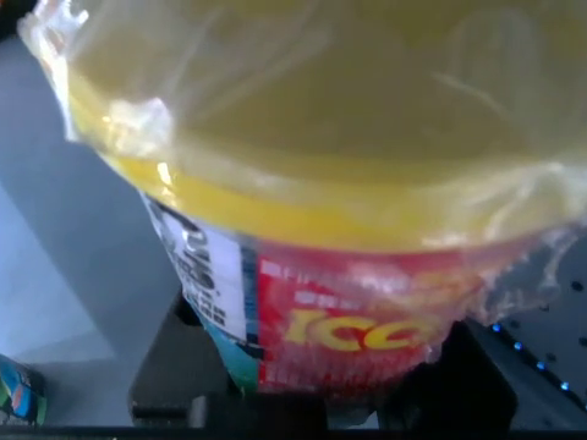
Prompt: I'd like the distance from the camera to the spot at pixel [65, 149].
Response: Depth: 35.3 centimeters.

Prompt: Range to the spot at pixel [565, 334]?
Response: Somewhere near 22.7 centimeters.

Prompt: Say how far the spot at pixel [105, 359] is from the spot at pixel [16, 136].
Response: 23.8 centimeters

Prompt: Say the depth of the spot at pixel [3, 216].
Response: I'd say 30.2 centimeters.

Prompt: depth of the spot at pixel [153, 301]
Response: That's 28.5 centimeters.

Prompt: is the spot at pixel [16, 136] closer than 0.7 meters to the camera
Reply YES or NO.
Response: YES

